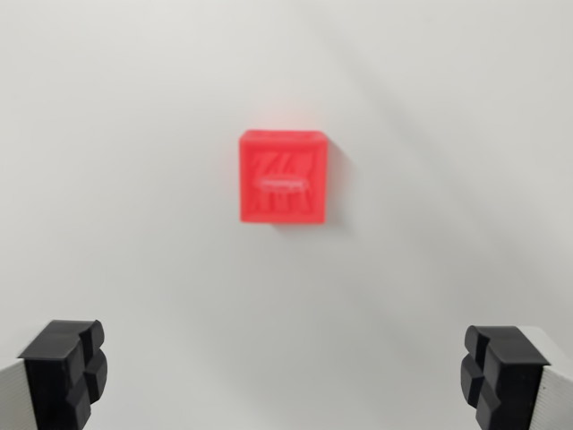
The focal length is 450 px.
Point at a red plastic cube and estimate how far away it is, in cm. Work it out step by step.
Pixel: (283, 163)
Edges: (241, 176), (325, 176)
Apparent span = 325 − 241 = 84 px
Actual span ≈ 5.1 cm
Distance from the camera = focal length × actual span / apparent span = 450 × 5.1 / 84 = 27.3 cm
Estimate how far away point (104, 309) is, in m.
0.351
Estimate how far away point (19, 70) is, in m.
0.302
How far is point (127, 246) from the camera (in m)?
0.338
